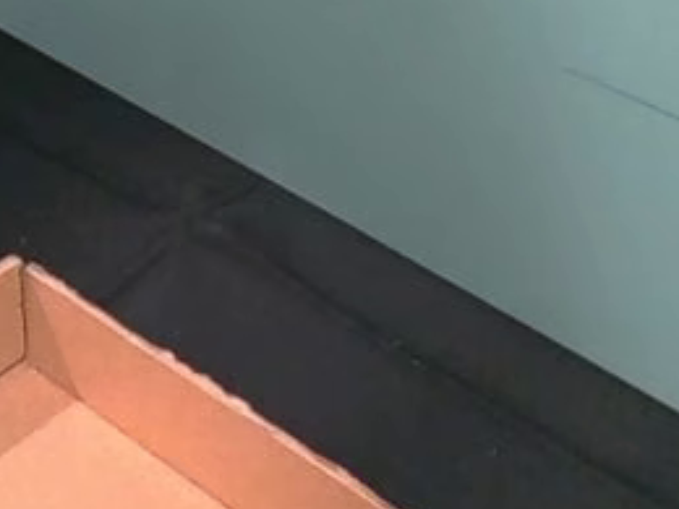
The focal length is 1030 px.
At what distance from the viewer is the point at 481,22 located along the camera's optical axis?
643 mm

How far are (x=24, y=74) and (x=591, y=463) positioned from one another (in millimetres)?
273

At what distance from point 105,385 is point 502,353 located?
140mm

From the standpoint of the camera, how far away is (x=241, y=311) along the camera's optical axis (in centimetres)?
34.8

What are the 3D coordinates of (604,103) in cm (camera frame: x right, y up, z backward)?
(14.6, 8.3, -62.4)

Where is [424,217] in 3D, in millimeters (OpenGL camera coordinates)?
(56, 23, -734)

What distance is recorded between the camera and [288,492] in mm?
267

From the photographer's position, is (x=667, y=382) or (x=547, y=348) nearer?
(x=547, y=348)

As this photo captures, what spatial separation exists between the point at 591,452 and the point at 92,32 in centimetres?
62.6

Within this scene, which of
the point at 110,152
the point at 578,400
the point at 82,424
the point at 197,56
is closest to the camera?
the point at 82,424

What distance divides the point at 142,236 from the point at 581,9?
337 millimetres

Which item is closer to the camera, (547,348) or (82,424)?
(82,424)

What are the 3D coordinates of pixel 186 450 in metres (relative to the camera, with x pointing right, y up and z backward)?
(-0.043, -0.055, -0.283)

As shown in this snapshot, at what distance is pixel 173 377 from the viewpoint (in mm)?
272

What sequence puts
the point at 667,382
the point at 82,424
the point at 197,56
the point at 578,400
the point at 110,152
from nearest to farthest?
the point at 82,424
the point at 578,400
the point at 110,152
the point at 667,382
the point at 197,56

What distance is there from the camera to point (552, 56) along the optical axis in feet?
2.061

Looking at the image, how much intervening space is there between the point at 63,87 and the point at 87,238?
0.318ft

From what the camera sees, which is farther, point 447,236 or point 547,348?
point 447,236

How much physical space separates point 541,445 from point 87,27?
2.039ft

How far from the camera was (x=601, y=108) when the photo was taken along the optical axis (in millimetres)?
627

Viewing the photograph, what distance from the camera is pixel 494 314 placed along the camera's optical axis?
37.3 centimetres

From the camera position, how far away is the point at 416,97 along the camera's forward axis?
69.3 centimetres

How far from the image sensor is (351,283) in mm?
370
